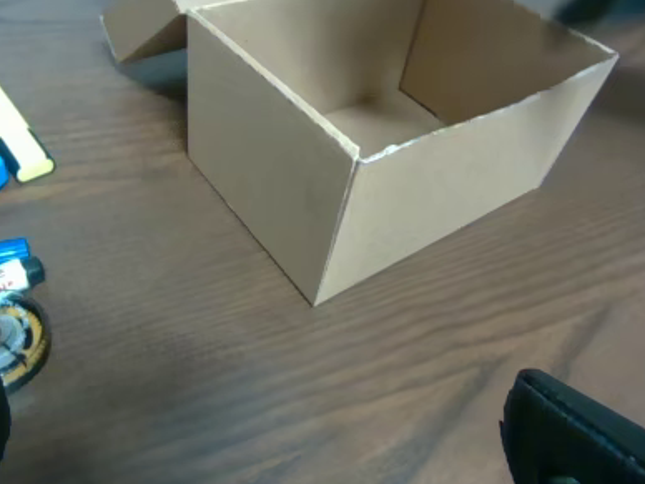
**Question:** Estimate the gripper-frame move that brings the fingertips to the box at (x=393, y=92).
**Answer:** right 112 mm, down 34 mm, forward 353 mm

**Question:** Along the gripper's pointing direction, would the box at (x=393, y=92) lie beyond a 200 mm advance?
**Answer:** yes

